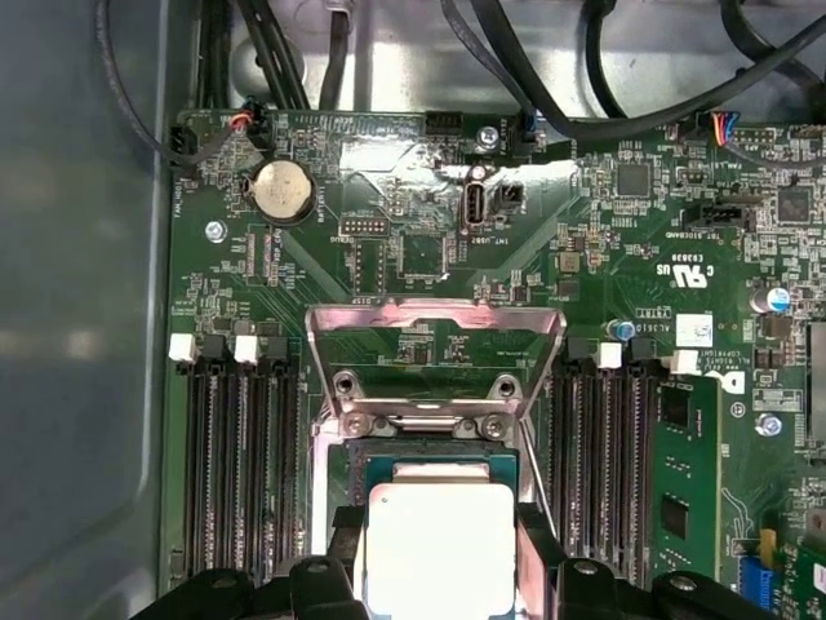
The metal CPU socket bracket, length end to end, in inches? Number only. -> 3.1
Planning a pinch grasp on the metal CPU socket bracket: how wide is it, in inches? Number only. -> 1.7
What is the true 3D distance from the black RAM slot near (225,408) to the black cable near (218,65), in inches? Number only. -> 5.1
